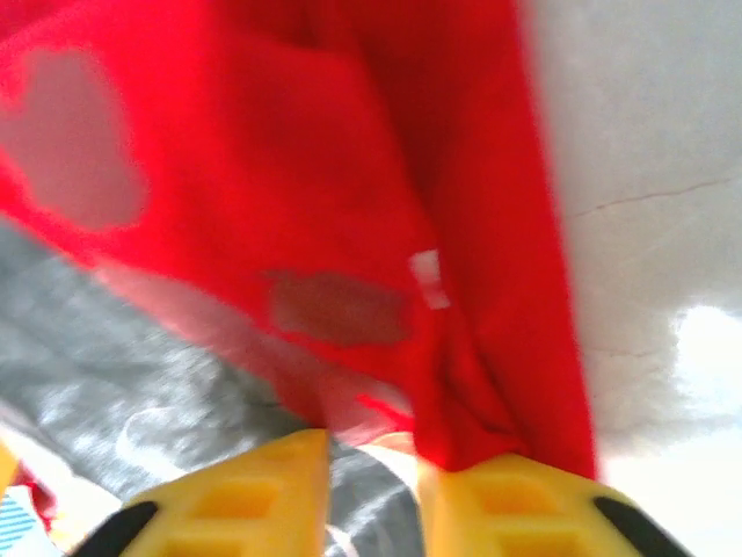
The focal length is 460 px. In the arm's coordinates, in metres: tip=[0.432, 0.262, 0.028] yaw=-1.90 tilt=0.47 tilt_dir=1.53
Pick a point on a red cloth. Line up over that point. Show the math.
Red cloth: pixel (307, 144)
Going straight down, the gripper lands at: (372, 452)
Error right in the image ≈ -0.011 m
Error up in the image ≈ 0.061 m
Image right, in the arm's axes = (cos(yaw), sin(yaw)) = (cos(-1.90), sin(-1.90)) = (-0.323, -0.946)
Image up, in the arm's axes = (-sin(yaw), cos(yaw)) = (0.946, -0.323)
Move = error right × image right + error up × image up = -0.011 × (-0.323, -0.946) + 0.061 × (0.946, -0.323) = (0.061, -0.009) m
Goal = tip + move = (0.432, 0.262) + (0.061, -0.009) = (0.493, 0.253) m
Length of the move = √(0.061² + (-0.009)²) = 0.062 m
Lined up already (within 0.02 m)? 0.062 ≥ 0.02, so no
